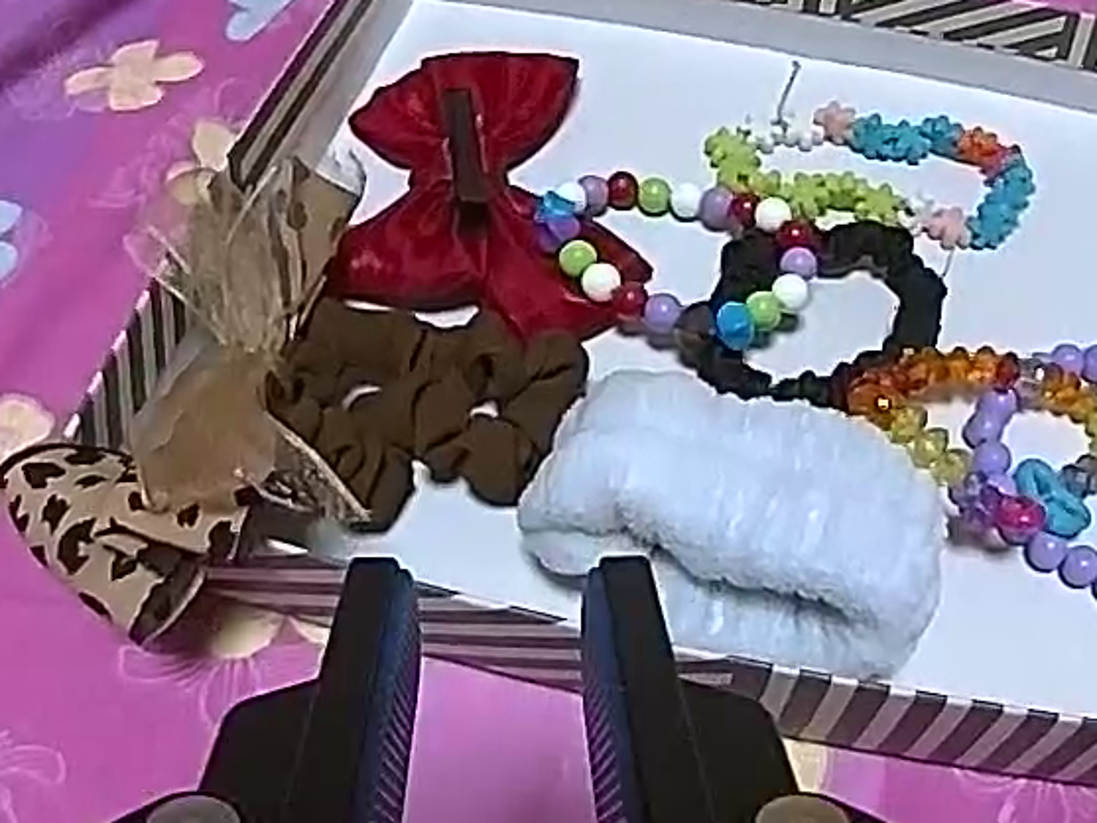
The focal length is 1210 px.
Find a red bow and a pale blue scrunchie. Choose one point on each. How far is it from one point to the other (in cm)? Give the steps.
Red bow: at (457, 186), depth ≈ 31.6 cm
Pale blue scrunchie: at (733, 520), depth ≈ 22.4 cm
Gap across the image ≈ 9.0 cm
Depth gap = 31.6 − 22.4 = 9.2 cm
Distance = √(gap across the image² + depth gap²) = √(9.0² + 9.2²) = 12.9 cm
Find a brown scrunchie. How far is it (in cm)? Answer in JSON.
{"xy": [428, 412], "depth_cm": 26.9}
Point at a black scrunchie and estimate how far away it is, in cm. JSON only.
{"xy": [832, 304], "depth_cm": 30.9}
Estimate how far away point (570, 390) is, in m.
0.278
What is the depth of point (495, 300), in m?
0.299
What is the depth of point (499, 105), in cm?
34.9
